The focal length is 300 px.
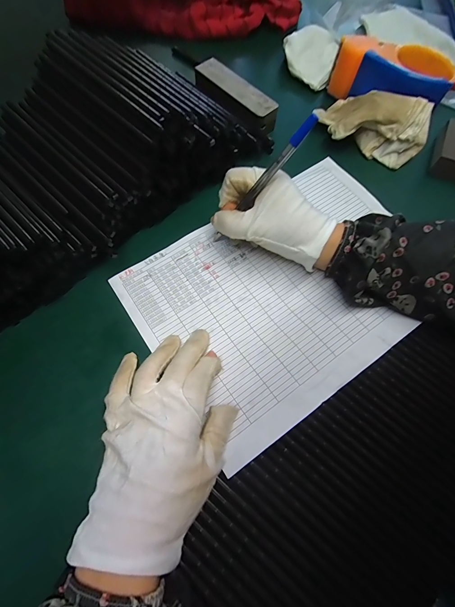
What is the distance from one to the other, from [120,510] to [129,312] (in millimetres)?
158

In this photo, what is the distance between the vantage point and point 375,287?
0.257m

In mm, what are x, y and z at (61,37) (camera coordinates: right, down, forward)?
(-167, -267, 298)

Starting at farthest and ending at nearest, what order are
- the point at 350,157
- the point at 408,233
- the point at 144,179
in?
1. the point at 350,157
2. the point at 144,179
3. the point at 408,233

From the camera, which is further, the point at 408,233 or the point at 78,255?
the point at 78,255

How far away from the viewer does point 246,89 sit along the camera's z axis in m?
0.359

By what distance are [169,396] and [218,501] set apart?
89 mm

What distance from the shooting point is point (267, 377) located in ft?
0.827

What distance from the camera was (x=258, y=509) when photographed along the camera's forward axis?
0.219 metres

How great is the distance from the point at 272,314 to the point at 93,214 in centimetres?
19.0

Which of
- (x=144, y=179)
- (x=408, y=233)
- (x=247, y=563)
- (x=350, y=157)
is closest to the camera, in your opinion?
(x=247, y=563)

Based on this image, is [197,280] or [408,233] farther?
[197,280]

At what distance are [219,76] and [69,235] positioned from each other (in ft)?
0.887

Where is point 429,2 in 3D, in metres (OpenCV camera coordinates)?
(0.339, -0.505, 0.498)

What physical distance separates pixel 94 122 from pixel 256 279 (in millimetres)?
213

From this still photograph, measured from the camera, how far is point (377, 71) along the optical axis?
34.8cm

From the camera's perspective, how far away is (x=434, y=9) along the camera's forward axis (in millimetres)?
488

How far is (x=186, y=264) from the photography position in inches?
11.83

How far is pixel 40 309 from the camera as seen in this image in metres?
0.284

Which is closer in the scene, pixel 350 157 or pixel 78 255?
pixel 78 255

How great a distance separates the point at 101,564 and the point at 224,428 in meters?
0.102

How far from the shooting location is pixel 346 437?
0.238 meters

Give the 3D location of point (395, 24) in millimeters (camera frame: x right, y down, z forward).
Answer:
(262, -434, 461)
